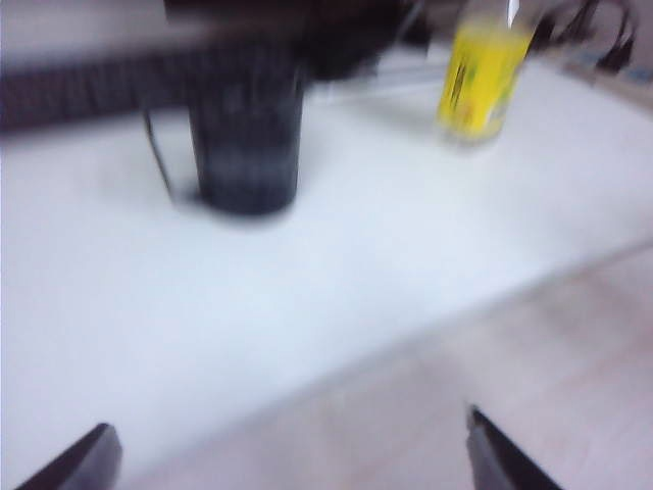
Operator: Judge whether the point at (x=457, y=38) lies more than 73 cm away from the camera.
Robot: No.
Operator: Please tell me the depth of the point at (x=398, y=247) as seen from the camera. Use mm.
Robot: 338
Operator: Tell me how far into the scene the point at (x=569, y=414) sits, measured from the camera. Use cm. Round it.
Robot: 25
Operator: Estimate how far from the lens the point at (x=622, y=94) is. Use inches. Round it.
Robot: 28
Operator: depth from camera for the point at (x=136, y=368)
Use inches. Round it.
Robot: 10
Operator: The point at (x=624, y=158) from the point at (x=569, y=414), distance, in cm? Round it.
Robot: 33
